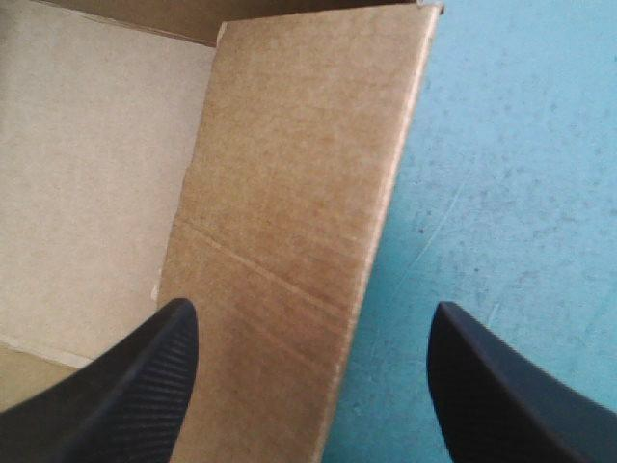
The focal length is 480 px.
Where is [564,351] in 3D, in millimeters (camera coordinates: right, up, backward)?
(120, -66, -224)

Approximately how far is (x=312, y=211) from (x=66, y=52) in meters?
0.19

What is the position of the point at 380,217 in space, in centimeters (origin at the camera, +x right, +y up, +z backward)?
(1.8, -0.2, -11.7)

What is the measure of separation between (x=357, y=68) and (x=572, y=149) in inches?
5.68

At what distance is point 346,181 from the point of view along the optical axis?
4.95 inches

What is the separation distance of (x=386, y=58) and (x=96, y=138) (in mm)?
180

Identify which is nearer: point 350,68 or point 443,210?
point 350,68

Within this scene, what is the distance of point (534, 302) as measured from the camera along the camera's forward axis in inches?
8.87

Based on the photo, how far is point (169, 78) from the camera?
0.24 m

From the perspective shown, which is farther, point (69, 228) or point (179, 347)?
point (69, 228)

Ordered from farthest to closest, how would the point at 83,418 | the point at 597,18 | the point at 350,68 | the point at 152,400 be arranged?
the point at 597,18 > the point at 350,68 > the point at 152,400 > the point at 83,418

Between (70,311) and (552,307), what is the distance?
0.24 meters

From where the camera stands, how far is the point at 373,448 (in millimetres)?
235

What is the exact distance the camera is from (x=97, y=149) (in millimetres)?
247

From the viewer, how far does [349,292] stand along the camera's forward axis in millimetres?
120

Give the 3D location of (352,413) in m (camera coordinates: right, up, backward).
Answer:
(0.022, -0.100, -0.236)

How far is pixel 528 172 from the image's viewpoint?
22.5 cm

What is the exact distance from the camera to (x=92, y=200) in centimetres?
24.8

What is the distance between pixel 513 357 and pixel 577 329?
0.523 feet

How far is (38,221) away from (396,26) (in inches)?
8.50

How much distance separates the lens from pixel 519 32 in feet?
0.74

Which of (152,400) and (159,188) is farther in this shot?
(159,188)

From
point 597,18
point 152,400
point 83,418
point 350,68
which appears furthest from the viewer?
point 597,18
